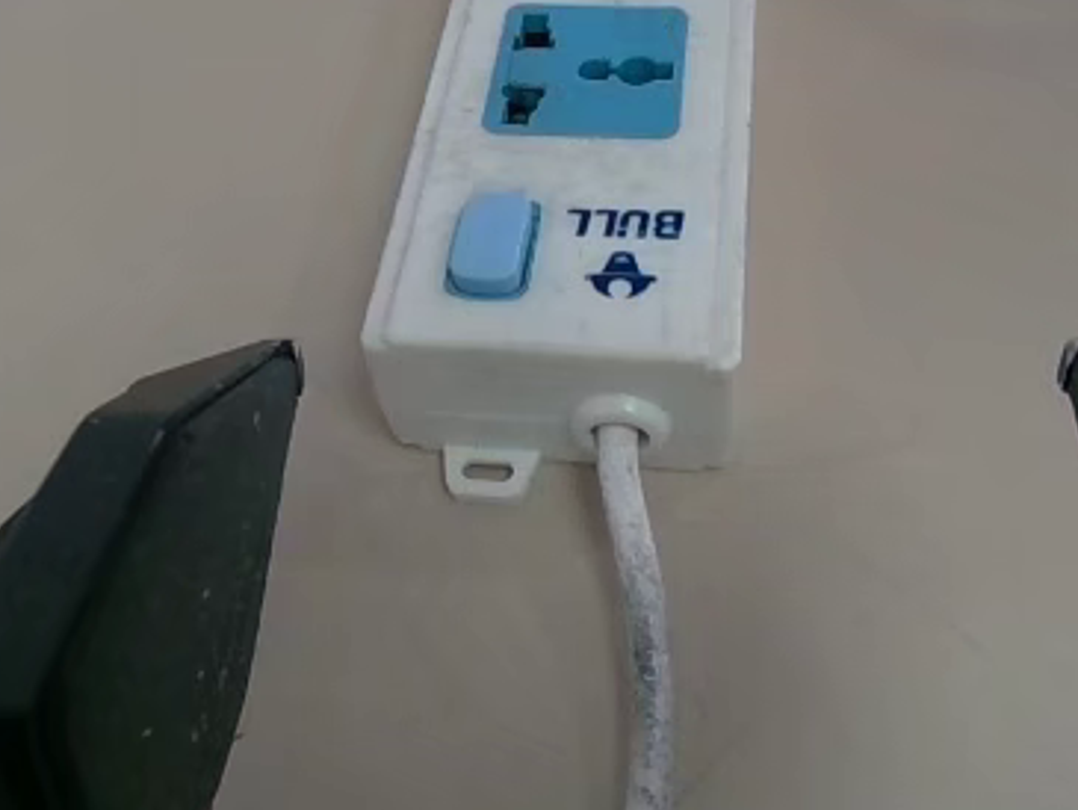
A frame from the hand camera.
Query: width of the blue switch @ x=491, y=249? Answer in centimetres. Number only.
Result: 1.2
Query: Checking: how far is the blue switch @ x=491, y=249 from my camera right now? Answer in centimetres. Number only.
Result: 17.1
